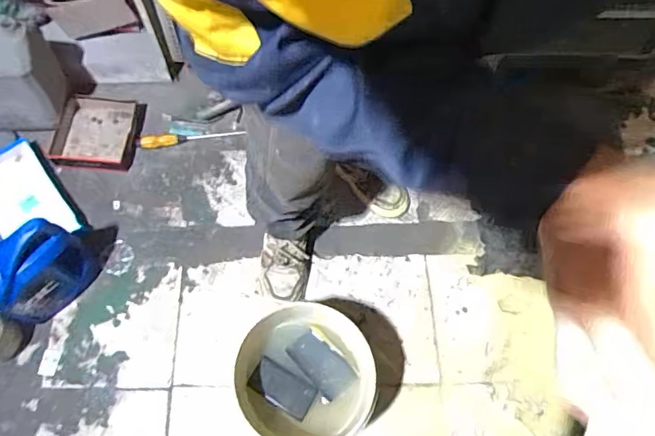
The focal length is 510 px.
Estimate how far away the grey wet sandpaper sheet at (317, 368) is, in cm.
105.6
